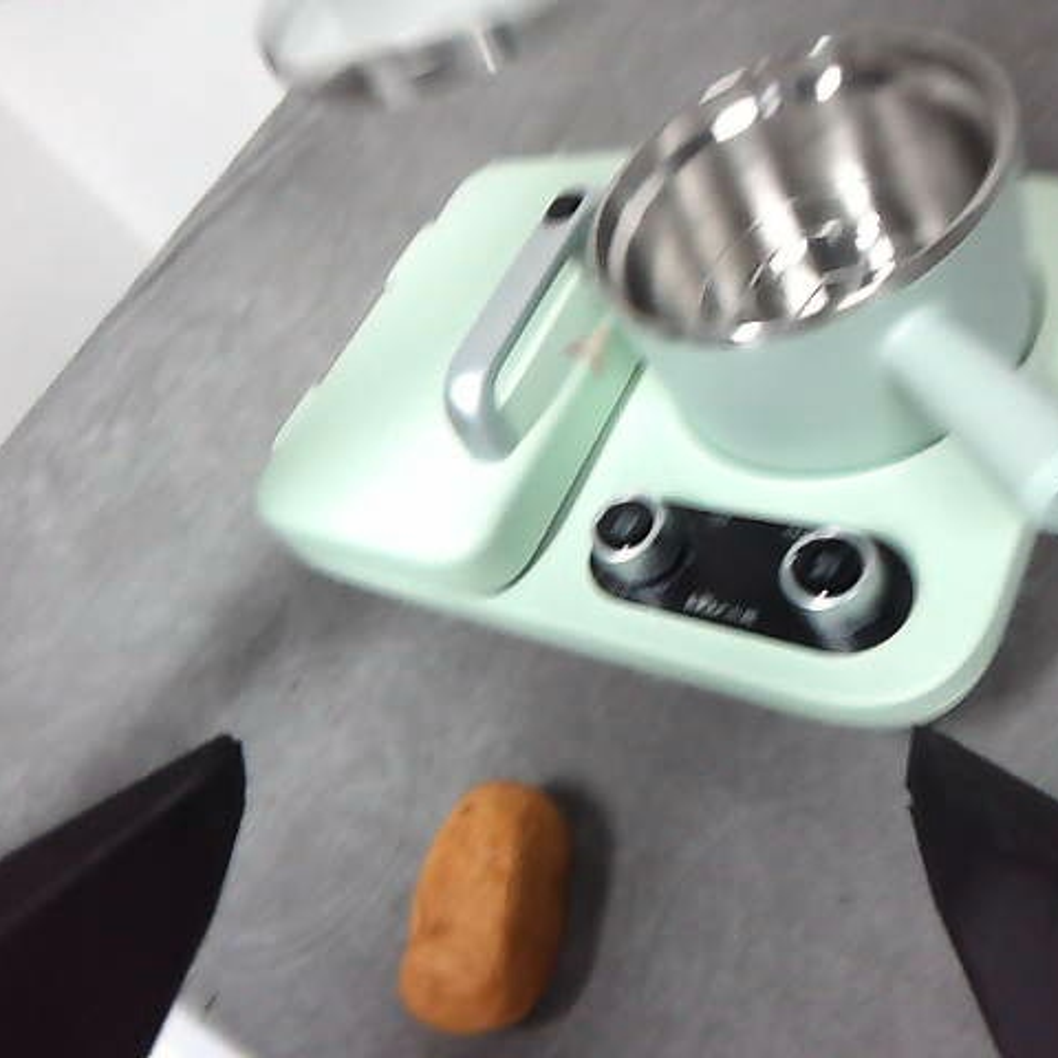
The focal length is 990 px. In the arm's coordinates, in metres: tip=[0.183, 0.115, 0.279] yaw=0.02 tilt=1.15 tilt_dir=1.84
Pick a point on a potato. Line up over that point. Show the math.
Potato: at (492, 891)
Where the gripper would land: below the picture
Offset right in the picture: about -0.143 m
Offset up in the picture: about 0.079 m
Picture right, in the arm's axes = (cos(yaw), sin(yaw)) = (cos(0.02), sin(0.02)) = (1.000, 0.020)
Picture up, in the arm's axes = (-sin(yaw), cos(yaw)) = (-0.020, 1.000)
Move = offset right * picture right + offset up * picture up = -0.143 * (1.000, 0.020) + 0.079 * (-0.020, 1.000) = (-0.145, 0.076) m
New position = tip + move = (0.183, 0.115) + (-0.145, 0.076) = (0.038, 0.191) m
Length of the move = sqrt((-0.145)^2 + 0.076^2) = 0.164 m
Lined up already (within 0.02 m)? 0.164 >= 0.02, so no
